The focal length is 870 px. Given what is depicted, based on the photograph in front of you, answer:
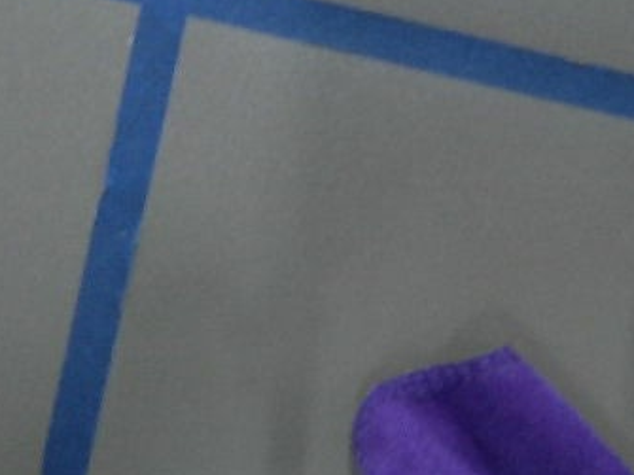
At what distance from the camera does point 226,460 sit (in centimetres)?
19.5

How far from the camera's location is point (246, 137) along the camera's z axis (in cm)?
19.3

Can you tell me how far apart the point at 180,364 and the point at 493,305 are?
70 millimetres

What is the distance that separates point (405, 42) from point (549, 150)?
0.040 meters

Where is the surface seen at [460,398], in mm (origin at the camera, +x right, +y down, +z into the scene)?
(31, 35, 188)

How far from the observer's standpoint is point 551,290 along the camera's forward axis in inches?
7.66

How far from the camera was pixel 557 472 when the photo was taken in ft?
0.618

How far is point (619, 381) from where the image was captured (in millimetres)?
195

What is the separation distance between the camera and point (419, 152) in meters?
0.193

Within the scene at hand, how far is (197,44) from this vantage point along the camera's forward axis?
0.192 metres

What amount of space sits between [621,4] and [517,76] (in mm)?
29

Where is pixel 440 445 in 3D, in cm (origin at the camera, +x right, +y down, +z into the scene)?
(2.6, 4.4, 18.3)

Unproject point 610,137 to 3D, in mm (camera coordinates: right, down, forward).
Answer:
(66, -23, 194)

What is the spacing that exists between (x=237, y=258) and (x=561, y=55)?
0.085m

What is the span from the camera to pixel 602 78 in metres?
0.193

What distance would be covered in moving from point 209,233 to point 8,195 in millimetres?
43

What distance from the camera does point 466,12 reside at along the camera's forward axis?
19.3cm
